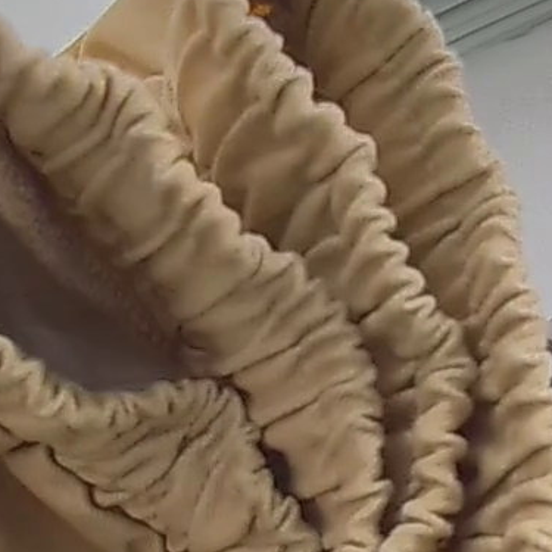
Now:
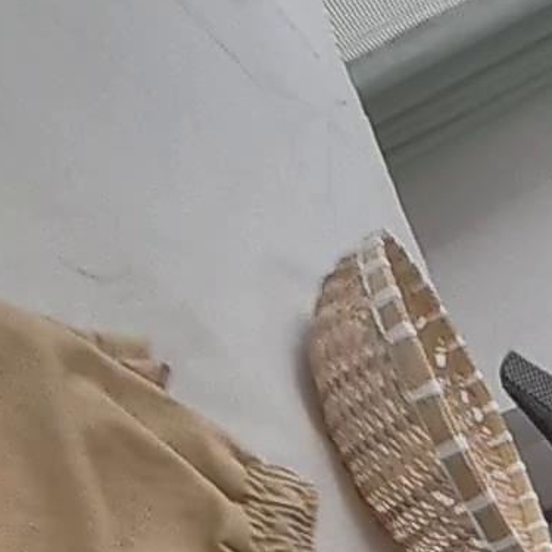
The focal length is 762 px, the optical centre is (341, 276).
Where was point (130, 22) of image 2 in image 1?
out of view
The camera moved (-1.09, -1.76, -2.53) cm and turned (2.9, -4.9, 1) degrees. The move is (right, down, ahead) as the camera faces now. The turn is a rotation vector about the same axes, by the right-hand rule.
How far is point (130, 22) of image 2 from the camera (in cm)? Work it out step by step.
Match in image 1: out of view, so can't triangulate
Estimated depth: about 47.2 cm
